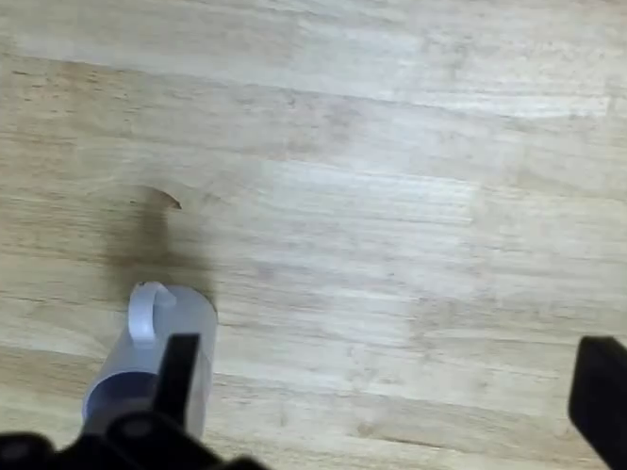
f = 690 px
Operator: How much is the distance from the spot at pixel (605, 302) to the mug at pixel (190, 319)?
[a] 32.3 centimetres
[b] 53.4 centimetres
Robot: [a] 32.3 centimetres
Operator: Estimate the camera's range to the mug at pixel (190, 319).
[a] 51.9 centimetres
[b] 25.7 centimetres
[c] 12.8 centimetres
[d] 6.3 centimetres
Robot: [a] 51.9 centimetres
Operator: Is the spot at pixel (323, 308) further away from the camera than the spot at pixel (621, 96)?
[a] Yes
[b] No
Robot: [a] Yes
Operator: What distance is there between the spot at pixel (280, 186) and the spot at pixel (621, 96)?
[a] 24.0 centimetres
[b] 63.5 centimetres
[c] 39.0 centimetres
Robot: [a] 24.0 centimetres
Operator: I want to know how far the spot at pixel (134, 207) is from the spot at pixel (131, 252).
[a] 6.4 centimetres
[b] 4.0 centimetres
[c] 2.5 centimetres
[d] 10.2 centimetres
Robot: [b] 4.0 centimetres
